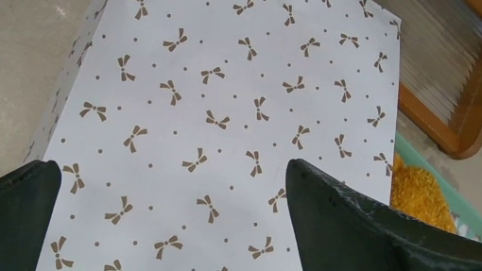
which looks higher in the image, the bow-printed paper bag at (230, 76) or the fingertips The bow-printed paper bag at (230, 76).
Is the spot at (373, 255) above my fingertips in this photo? No.
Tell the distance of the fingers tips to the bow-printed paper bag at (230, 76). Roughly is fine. 15cm.
